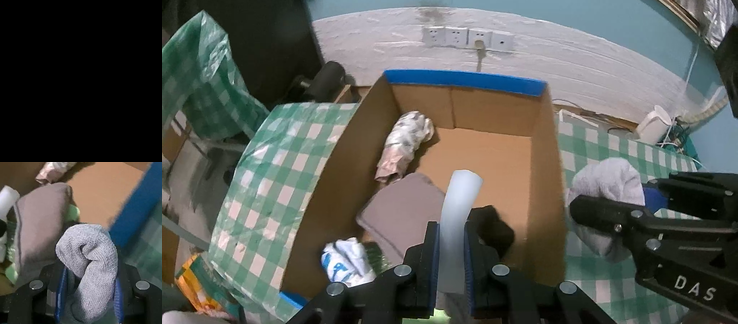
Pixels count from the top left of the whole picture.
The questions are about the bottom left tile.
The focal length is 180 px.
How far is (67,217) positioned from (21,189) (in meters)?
0.123

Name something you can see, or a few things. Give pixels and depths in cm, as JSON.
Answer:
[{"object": "rolled grey sock", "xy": [89, 259], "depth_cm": 10.3}]

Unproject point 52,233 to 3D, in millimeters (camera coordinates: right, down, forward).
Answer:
(-38, -12, 238)

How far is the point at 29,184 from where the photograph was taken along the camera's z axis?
336 millimetres

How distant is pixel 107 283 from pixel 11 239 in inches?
10.36

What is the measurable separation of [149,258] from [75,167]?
0.223 metres

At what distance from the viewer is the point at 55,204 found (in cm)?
26.8

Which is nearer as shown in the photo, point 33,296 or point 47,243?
point 33,296

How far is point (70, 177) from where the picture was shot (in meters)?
0.335

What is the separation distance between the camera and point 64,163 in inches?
11.95

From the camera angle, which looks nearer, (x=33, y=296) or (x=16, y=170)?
(x=33, y=296)

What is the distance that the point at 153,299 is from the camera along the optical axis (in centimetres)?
7.1

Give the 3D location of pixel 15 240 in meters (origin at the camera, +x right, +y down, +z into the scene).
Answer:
(-0.104, -0.002, 0.278)

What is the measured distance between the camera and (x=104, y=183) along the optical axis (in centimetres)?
30.9

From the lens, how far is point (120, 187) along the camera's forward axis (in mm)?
295

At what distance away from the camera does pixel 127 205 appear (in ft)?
0.541

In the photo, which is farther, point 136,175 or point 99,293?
point 136,175

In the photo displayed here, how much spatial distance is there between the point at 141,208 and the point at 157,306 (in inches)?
6.48
